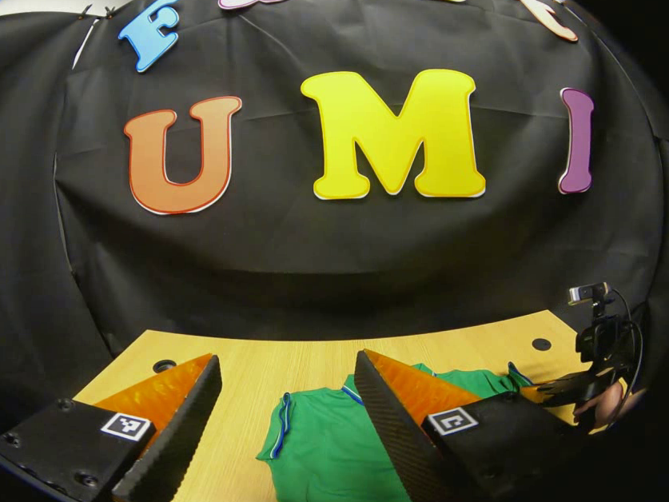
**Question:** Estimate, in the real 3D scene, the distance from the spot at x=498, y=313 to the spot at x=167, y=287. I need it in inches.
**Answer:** 30.3in

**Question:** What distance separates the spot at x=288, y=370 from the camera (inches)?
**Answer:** 15.7in

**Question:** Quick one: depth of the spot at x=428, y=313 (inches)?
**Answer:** 19.7in

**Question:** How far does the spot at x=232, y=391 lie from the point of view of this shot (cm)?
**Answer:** 33.6cm

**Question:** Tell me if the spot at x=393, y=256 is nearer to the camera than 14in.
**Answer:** No

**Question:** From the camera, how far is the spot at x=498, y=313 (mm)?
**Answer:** 510mm

